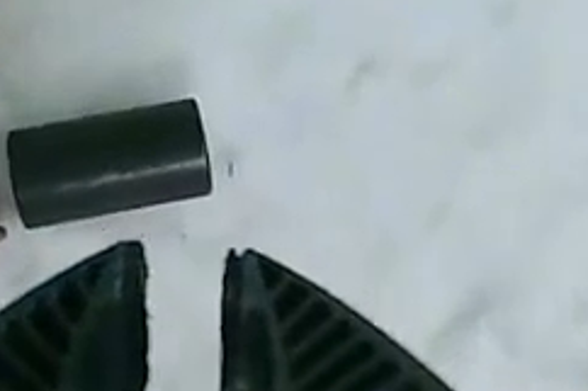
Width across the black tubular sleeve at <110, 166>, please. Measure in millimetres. 18 millimetres
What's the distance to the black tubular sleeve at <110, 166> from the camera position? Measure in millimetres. 190 millimetres
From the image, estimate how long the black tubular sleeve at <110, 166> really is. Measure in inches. 1.4 inches
